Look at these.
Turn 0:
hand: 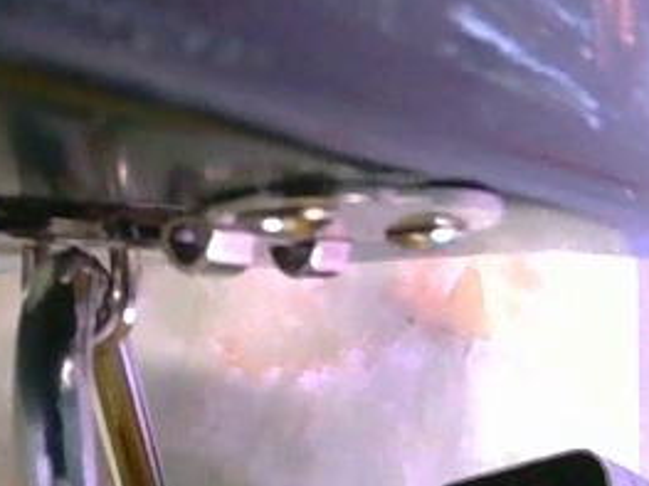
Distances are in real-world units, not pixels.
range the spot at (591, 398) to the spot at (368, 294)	25.1 centimetres.
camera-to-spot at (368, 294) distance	25.8 centimetres.
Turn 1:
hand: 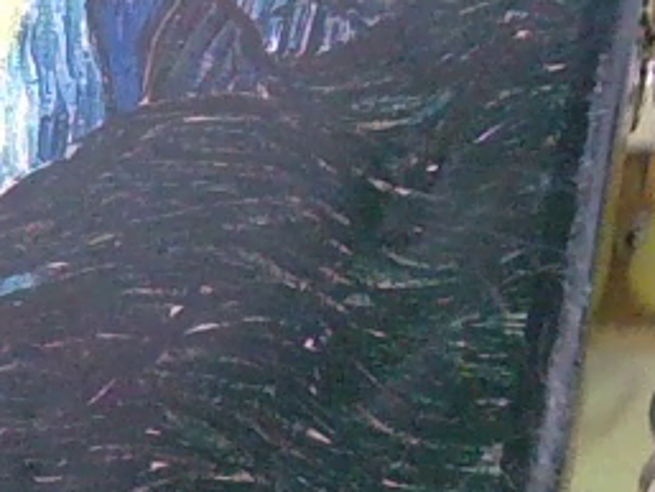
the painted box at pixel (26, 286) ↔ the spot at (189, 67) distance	3.2 centimetres.
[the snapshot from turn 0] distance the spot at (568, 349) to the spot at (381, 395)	20.2 centimetres.
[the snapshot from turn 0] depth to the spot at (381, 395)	26.2 centimetres.
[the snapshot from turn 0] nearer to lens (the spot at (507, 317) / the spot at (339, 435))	The spot at (339, 435).
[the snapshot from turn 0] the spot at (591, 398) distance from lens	47.5 centimetres.
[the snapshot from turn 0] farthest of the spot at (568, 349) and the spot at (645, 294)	The spot at (645, 294).
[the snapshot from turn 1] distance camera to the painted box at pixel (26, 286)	11.4 centimetres.
